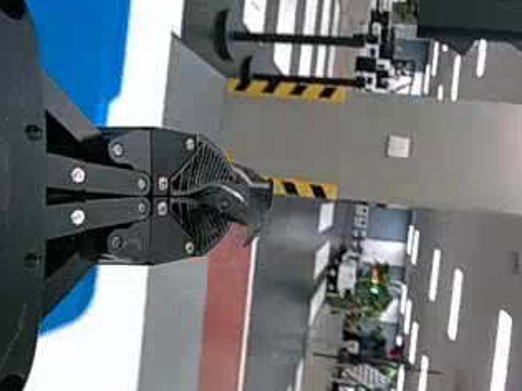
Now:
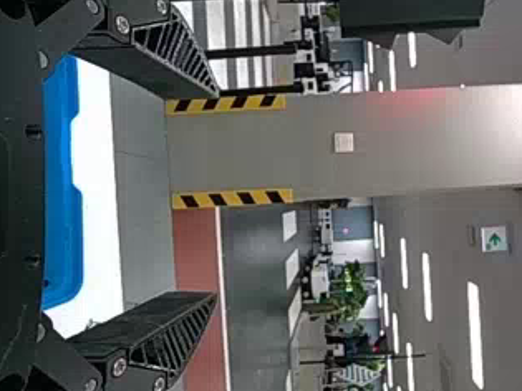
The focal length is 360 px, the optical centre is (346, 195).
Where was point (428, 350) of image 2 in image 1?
[444, 369]
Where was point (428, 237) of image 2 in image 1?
[466, 254]
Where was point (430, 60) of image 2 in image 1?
[500, 72]
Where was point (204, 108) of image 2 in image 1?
[263, 91]
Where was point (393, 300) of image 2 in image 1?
[417, 310]
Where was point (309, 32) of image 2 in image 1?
[376, 26]
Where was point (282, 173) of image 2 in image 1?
[330, 167]
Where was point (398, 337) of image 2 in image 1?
[416, 348]
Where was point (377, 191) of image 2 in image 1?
[425, 203]
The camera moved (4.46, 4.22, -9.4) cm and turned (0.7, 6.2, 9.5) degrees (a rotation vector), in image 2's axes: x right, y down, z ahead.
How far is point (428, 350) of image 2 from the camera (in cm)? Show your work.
Match in image 1: (444, 369)
Lens distortion: small
With the camera's turn undone = (444, 369) rotated by (-0.7, -6.2, -9.5) degrees = (431, 355)
Shift in y = 355 − 350 = 5 px, too small to triangulate
Depth ≈ 686.2 cm
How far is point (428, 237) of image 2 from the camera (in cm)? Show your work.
Match in image 1: (466, 254)
Lens distortion: small
With the camera's turn undone = (466, 254) rotated by (-0.7, -6.2, -9.5) degrees = (433, 240)
Shift in x = 433 − 428 = 5 px, too small to triangulate
Depth ≈ 655.3 cm
